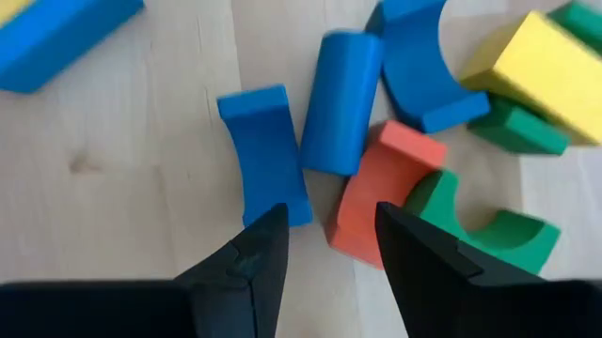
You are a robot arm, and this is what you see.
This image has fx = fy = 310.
By my estimate, the spot at [400, 270] is 3 in from the camera.
The camera is separated from the spot at [360, 65] by 5 in.
The spot at [21, 145] is at a depth of 6 in.
